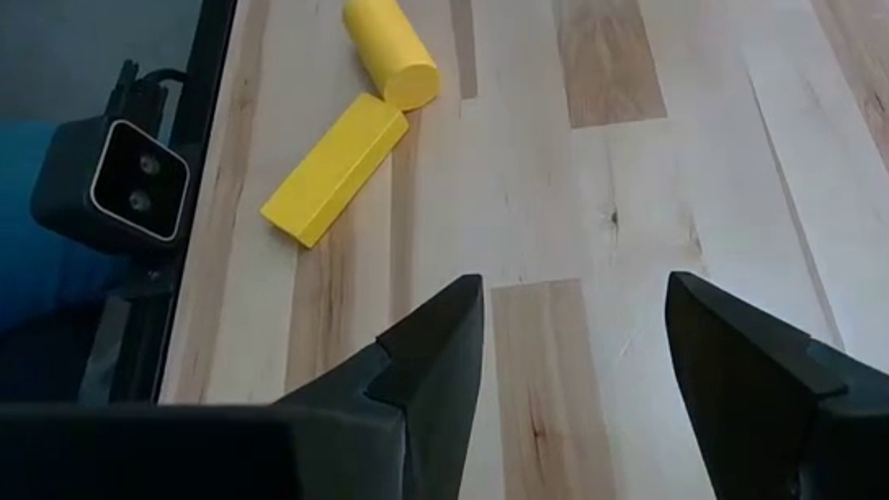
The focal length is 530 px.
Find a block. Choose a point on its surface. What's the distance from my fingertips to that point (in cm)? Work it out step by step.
Where the fingertips would meet: pixel (571, 299), depth: about 10.9 cm
Block: pixel (306, 205), depth: about 23.2 cm
Ahead = object depth - fingertip depth = 23.2 - 10.9 = 12.3 cm
Right of the fingertips: about -10.4 cm
Down from the fingertips: about -2.0 cm
Distance = sqrt(ahead^2 + right^2 + down^2) = sqrt(12.3^2 + (-10.4)^2 + (-2.0)^2) = 16.2 cm
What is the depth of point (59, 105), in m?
1.370
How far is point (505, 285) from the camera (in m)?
0.223
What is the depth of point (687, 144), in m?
0.244
